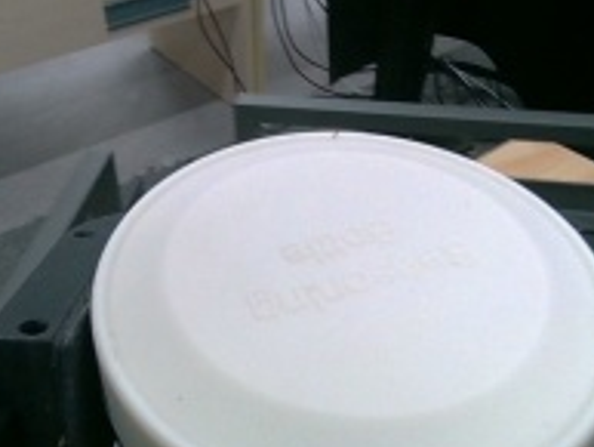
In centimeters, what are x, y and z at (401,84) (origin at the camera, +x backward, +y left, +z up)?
(-146.4, -22.5, 30.1)

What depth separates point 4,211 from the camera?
1665 mm

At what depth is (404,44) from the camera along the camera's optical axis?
1401 millimetres

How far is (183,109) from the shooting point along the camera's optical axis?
208.3 cm

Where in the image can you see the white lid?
(355, 297)

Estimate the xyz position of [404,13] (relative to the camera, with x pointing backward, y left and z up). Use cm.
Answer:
(-135.5, -21.5, 42.1)

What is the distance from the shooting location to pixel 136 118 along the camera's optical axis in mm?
2037

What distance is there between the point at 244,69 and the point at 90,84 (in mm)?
713

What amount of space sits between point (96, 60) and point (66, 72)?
0.135 metres

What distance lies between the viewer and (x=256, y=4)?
5.330 ft

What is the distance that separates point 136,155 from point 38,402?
6.122 ft

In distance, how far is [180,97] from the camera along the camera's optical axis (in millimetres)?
2143

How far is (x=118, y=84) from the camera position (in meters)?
2.206

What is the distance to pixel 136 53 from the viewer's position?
2.390 m
